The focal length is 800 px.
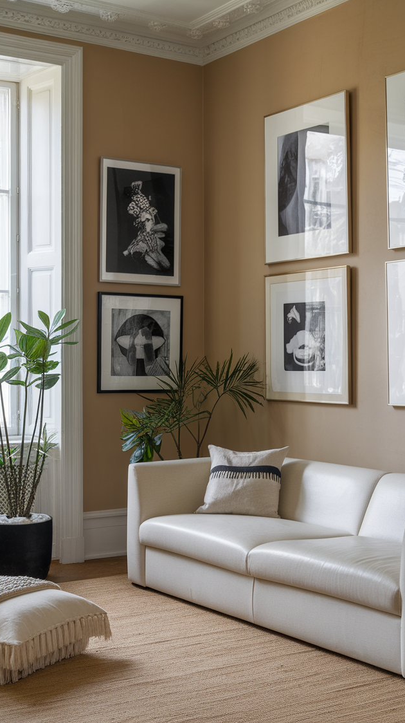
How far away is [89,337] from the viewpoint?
5388 mm

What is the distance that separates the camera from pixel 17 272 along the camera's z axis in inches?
217

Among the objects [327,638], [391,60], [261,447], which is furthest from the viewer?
[261,447]

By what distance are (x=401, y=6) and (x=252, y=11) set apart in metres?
1.20

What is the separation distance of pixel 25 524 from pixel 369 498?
1.97 meters

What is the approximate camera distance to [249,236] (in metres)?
5.47

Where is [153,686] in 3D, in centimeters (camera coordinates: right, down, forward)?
(-18, 123, 302)

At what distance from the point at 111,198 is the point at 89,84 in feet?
2.54

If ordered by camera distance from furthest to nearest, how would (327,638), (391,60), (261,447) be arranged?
(261,447)
(391,60)
(327,638)

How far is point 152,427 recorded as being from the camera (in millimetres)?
5142

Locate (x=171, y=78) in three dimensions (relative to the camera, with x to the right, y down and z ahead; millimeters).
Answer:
(-226, -2049, 5774)

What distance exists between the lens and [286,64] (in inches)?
202

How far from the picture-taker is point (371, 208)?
446 cm

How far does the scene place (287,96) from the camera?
5.12 metres

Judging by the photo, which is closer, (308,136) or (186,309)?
(308,136)

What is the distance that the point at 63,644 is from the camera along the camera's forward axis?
3.26 meters

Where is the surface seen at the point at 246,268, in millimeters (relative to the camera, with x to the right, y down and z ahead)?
(304, -639, 5496)

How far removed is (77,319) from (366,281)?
1927mm

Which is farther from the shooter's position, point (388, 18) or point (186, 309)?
point (186, 309)

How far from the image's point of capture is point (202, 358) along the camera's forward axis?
590 cm

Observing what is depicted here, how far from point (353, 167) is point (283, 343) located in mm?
1184

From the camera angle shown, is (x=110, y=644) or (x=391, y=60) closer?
(x=110, y=644)

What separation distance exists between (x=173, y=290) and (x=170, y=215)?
53 centimetres
